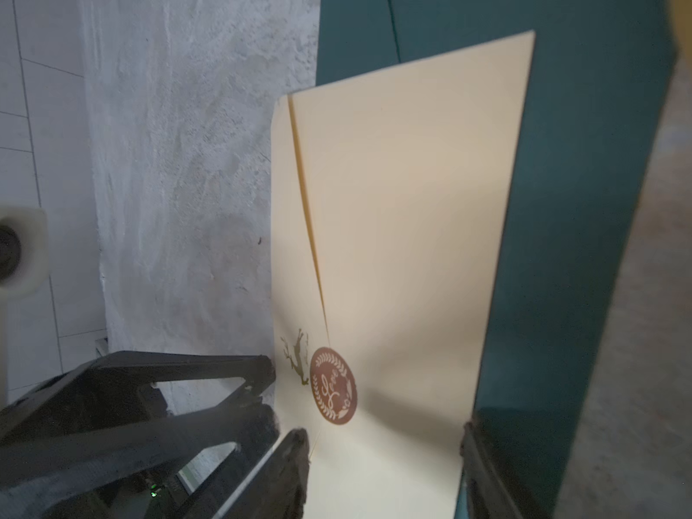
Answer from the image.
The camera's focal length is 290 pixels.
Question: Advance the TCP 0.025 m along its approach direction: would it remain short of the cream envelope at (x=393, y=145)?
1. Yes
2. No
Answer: 1

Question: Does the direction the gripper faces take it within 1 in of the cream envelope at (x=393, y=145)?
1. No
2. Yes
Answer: 1

